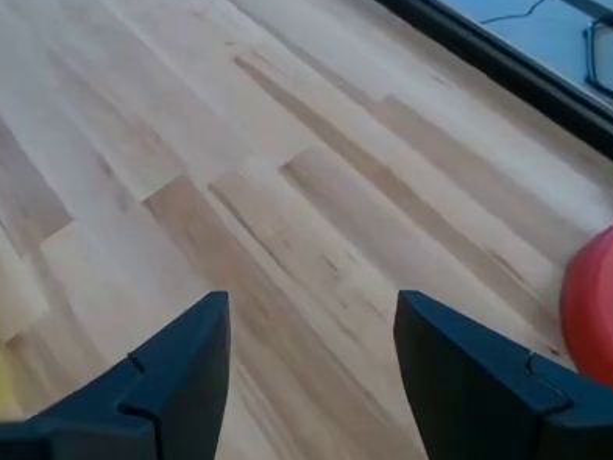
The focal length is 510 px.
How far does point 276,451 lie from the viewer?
0.921ft

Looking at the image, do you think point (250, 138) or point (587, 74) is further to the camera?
point (587, 74)

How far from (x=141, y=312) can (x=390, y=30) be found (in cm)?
31.0

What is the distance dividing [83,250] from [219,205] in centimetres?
9.8

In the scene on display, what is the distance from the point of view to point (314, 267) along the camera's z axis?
0.333m

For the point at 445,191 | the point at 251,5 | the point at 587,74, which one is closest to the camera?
the point at 445,191

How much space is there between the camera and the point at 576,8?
5.542 feet

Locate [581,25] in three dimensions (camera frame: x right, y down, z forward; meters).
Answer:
(0.873, -0.654, 1.650)

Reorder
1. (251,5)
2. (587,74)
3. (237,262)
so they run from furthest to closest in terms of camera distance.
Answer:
(587,74) > (251,5) > (237,262)

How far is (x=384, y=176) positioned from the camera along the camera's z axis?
1.199 feet

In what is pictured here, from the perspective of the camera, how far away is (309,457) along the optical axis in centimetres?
27.9

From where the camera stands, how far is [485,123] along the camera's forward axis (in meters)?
0.388

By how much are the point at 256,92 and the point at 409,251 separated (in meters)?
0.178

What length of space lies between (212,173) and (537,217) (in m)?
0.227

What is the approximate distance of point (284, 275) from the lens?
0.330 meters

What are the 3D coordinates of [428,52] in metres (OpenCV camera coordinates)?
(0.100, -0.148, 0.423)

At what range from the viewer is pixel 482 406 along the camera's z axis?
0.072m

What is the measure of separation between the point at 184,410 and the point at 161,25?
444mm

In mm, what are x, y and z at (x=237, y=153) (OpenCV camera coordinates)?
(-52, -57, 375)

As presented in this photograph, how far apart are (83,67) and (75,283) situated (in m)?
0.201

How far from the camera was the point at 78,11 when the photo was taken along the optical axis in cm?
45.1

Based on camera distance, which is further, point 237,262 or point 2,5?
point 2,5

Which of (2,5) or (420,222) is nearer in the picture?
(420,222)
